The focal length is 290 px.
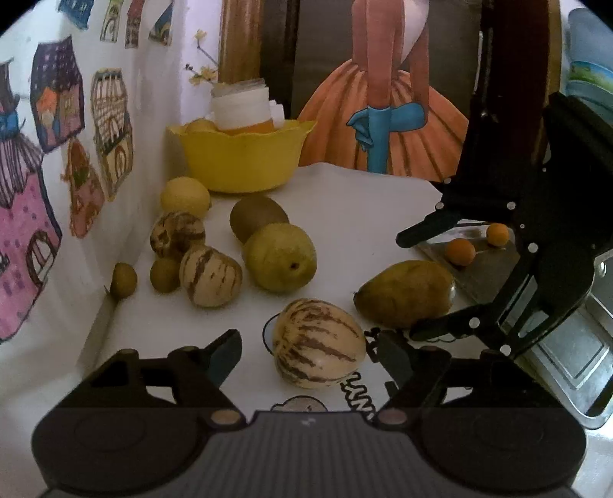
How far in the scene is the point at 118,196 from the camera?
0.194 m

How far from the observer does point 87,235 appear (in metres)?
0.140

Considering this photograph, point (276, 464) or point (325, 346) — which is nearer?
point (276, 464)

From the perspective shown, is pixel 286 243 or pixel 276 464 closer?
pixel 276 464

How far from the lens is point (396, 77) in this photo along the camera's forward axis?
26.56 inches

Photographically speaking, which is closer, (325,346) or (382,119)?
(325,346)

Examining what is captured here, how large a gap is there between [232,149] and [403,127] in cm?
66.1

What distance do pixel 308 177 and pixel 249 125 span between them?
0.164 m

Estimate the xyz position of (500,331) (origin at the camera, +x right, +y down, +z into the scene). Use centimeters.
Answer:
(11.3, 4.1, 13.6)

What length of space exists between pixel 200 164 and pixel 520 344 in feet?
1.301

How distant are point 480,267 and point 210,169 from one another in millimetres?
364

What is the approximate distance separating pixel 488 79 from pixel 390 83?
16.37 inches

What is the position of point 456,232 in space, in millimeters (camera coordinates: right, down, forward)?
(200, -41, 346)

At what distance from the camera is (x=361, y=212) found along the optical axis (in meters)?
0.386

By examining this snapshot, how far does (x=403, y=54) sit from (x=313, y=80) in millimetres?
289

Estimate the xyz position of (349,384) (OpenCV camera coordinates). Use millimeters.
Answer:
(25, 76, 164)

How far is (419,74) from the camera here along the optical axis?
26.58 inches

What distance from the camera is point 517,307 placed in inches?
5.37

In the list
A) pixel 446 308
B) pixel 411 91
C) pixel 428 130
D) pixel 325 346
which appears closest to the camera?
pixel 325 346

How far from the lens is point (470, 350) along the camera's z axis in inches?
7.45

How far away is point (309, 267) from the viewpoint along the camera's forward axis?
212 millimetres

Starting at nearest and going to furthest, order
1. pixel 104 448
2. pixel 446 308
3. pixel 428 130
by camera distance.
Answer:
pixel 104 448 → pixel 446 308 → pixel 428 130

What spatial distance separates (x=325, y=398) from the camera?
15.4 centimetres
